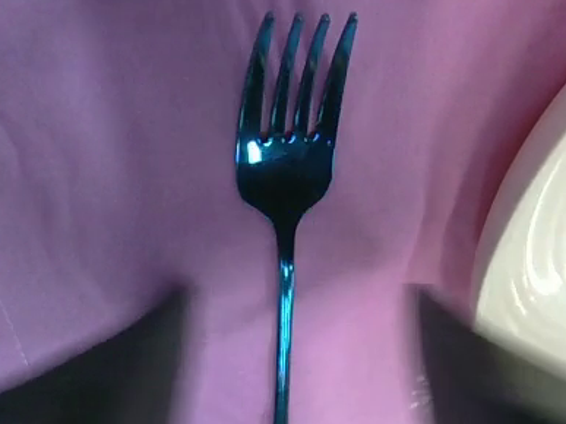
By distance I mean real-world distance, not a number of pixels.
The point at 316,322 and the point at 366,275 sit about 2.1 centimeters from each other.
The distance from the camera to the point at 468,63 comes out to 13.2 centimeters.
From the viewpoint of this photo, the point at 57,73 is 11.1 centimeters away.
